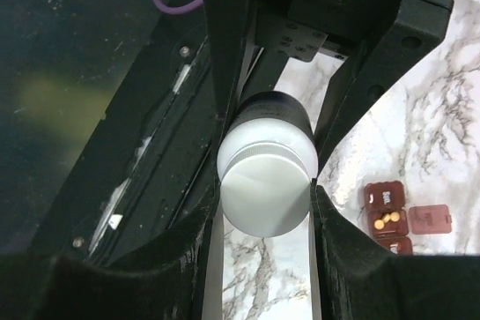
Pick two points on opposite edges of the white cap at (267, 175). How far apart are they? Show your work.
Actual span ≈ 5.3 cm
Opposite edges: (267, 118), (267, 236)
Span in the image = 236 − 118 = 118 px
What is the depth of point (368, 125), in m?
0.395
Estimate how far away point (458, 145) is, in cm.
39.3
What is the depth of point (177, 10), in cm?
36.9
